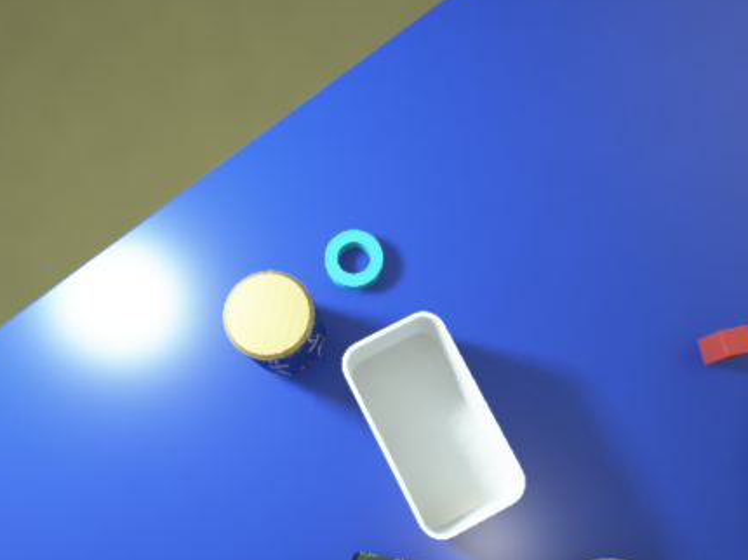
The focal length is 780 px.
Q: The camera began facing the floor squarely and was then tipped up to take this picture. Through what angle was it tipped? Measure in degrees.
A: approx. 14°
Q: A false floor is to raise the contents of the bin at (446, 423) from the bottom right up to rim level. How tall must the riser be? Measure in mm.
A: approx. 88 mm
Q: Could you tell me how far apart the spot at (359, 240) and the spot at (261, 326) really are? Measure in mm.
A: approx. 152 mm
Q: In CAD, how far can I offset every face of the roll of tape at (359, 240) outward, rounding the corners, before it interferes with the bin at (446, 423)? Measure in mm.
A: approx. 58 mm
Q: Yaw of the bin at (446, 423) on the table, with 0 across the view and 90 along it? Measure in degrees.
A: approx. 63°
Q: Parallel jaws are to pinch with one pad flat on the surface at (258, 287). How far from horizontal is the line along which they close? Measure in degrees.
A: approx. 89°
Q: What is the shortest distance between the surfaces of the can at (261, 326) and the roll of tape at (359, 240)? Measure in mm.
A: approx. 31 mm
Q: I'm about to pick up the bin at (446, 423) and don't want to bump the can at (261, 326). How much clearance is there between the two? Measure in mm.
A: approx. 31 mm
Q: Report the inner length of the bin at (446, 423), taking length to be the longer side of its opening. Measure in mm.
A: approx. 164 mm
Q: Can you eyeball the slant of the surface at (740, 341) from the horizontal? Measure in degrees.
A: approx. 0°
